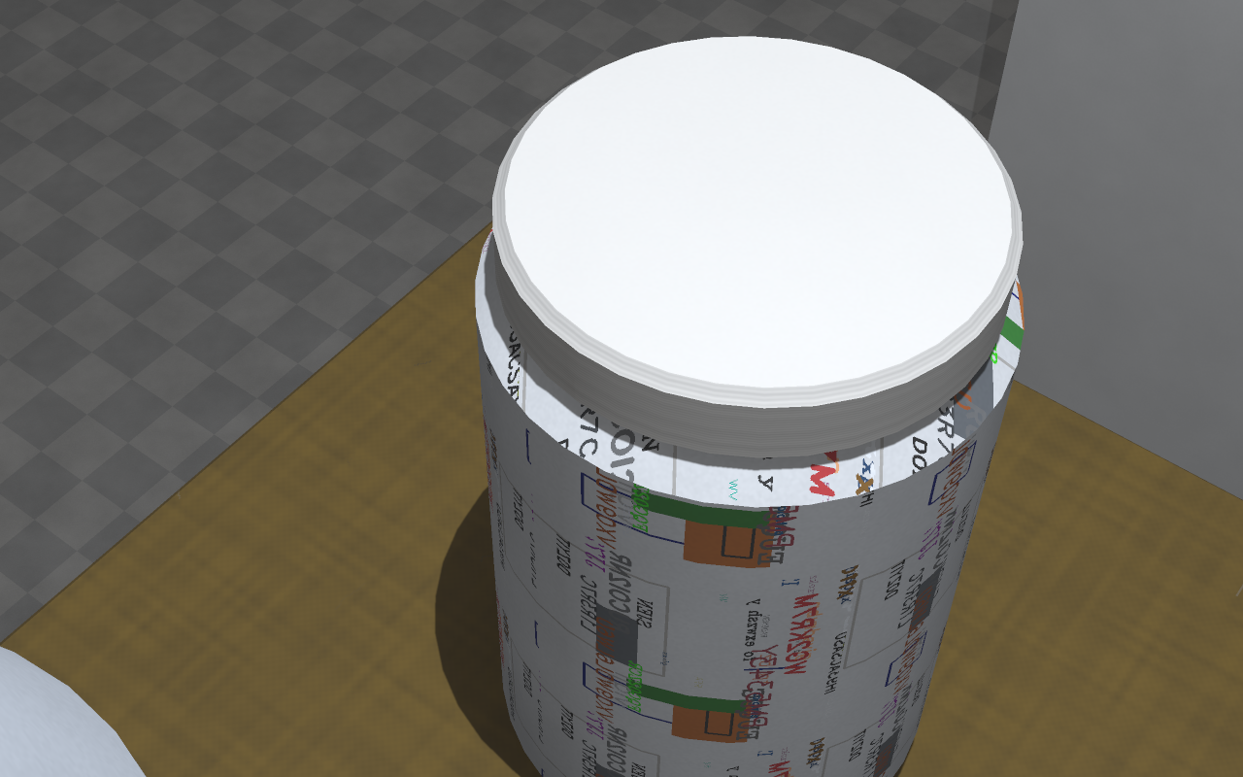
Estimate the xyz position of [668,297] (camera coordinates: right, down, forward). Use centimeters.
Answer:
(0.7, -1.3, 25.5)

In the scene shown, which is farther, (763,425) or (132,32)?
(132,32)

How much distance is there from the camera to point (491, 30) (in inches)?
63.98

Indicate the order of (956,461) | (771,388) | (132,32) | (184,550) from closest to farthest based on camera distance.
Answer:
(771,388) < (956,461) < (184,550) < (132,32)

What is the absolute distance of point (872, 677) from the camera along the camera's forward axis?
0.997 ft

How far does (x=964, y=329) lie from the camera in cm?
25.2

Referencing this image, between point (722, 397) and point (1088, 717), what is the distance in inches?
6.44

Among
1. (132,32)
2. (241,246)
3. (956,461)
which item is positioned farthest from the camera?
(132,32)

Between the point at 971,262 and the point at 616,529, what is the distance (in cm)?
6.6

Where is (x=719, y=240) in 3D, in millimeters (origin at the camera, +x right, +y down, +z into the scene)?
(14, -22, 263)

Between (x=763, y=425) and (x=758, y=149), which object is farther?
(x=758, y=149)

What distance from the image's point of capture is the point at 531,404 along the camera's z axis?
266mm

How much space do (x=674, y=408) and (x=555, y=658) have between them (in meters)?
0.080

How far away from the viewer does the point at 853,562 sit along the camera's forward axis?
0.271 metres

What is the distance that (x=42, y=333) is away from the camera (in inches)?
54.21

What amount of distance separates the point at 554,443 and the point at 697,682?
0.179 ft

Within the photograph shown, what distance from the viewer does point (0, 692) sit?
13.8 centimetres

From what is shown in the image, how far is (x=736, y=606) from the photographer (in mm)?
275

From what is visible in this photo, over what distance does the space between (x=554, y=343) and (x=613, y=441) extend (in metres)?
0.017

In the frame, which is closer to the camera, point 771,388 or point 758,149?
point 771,388

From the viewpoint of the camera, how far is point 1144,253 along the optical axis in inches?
31.85

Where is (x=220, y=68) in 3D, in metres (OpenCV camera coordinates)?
(-0.356, -0.285, 1.586)

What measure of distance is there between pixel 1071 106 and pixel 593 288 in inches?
22.64
